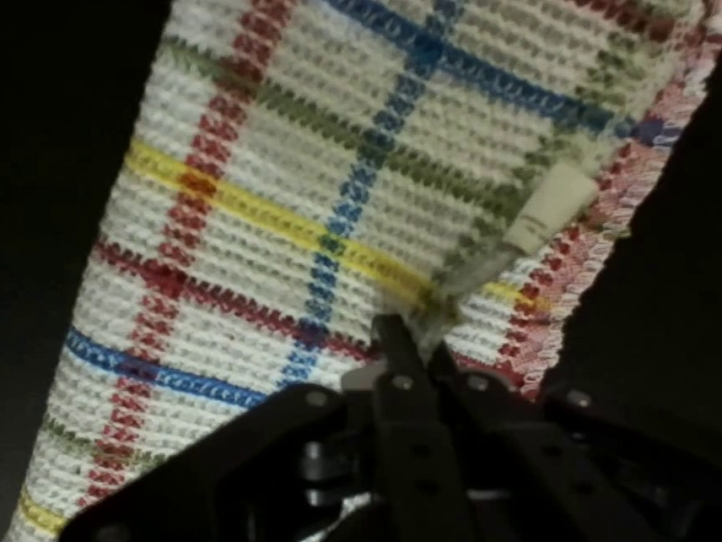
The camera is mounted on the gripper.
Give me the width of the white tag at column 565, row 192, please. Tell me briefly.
Somewhere near 0.5in.
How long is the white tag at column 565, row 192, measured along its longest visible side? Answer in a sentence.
It's 1.1in long.
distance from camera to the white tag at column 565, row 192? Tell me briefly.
Approximately 7.0in.
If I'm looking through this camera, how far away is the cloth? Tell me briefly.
Maybe 6.7in.
